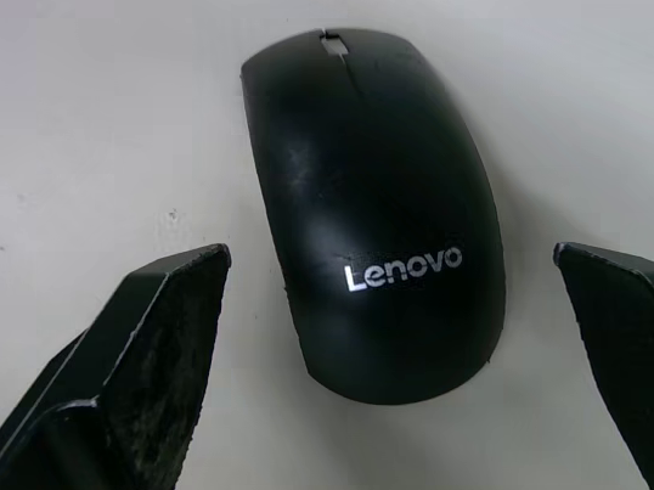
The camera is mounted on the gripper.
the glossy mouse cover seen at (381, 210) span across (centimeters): 5.5
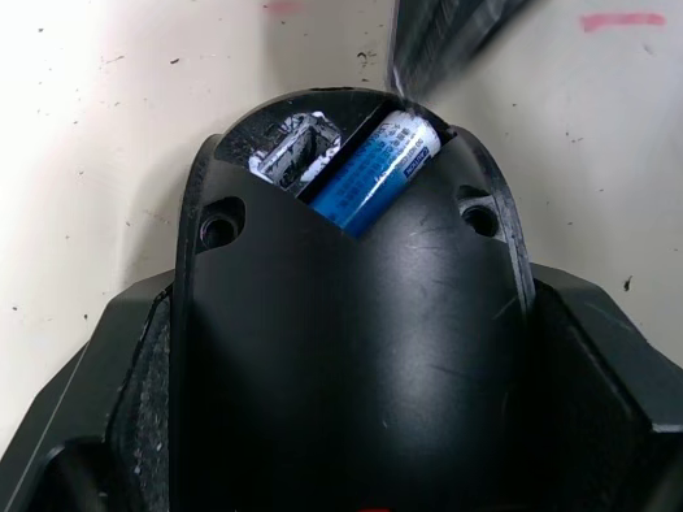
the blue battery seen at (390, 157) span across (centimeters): 1.0
